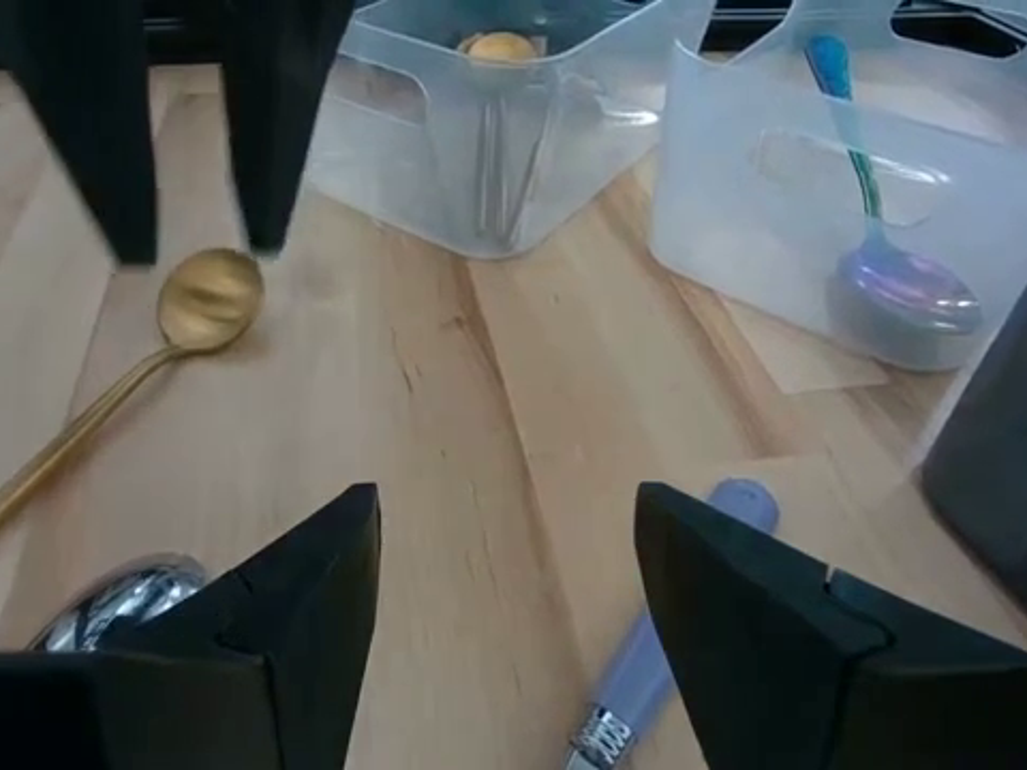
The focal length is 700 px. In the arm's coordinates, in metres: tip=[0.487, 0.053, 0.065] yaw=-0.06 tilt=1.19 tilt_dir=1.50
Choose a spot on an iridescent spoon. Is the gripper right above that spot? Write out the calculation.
Iridescent spoon: pixel (901, 281)
Going straight down, the gripper lands at: (490, 701)
Error right in the picture ≈ 0.138 m
Error up in the picture ≈ 0.122 m
Picture right, in the arm's axes = (cos(yaw), sin(yaw)) = (cos(-0.06), sin(-0.06)) = (0.998, -0.060)
Picture up, in the arm's axes = (-sin(yaw), cos(yaw)) = (0.060, 0.998)
Move = error right × picture right + error up × picture up = 0.138 × (0.998, -0.060) + 0.122 × (0.060, 0.998) = (0.145, 0.113) m
Target = tip + move = (0.487, 0.053) + (0.145, 0.113) = (0.632, 0.166) m
Distance to move = √(0.145² + 0.113²) = 0.184 m
Lined up (within 0.02 m)? 0.184 ≥ 0.02, so no
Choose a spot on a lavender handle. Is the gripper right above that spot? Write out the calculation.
Lavender handle: pixel (636, 683)
Going straight down, the gripper lands at: (490, 701)
Error right in the picture ≈ 0.033 m
Error up in the picture ≈ 0.002 m
Picture right, in the arm's axes = (cos(yaw), sin(yaw)) = (cos(-0.06), sin(-0.06)) = (0.998, -0.060)
Picture up, in the arm's axes = (-sin(yaw), cos(yaw)) = (0.060, 0.998)
Move = error right × picture right + error up × picture up = 0.033 × (0.998, -0.060) + 0.002 × (0.060, 0.998) = (0.033, 0.000) m
Target = tip + move = (0.487, 0.053) + (0.033, 0.000) = (0.520, 0.053) m
Distance to move = √(0.033² + 0.000²) = 0.033 m
Lined up (within 0.02 m)? 0.033 ≥ 0.02, so no
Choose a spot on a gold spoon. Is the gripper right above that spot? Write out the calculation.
Gold spoon: pixel (212, 287)
Going straight down, the gripper lands at: (490, 701)
Error right in the picture ≈ -0.090 m
Error up in the picture ≈ 0.126 m
Picture right, in the arm's axes = (cos(yaw), sin(yaw)) = (cos(-0.06), sin(-0.06)) = (0.998, -0.060)
Picture up, in the arm's axes = (-sin(yaw), cos(yaw)) = (0.060, 0.998)
Move = error right × picture right + error up × picture up = -0.090 × (0.998, -0.060) + 0.126 × (0.060, 0.998) = (-0.082, 0.131) m
Target = tip + move = (0.487, 0.053) + (-0.082, 0.131) = (0.405, 0.184) m
Distance to move = √((-0.082)² + 0.131²) = 0.155 m
Lined up (within 0.02 m)? 0.155 ≥ 0.02, so no
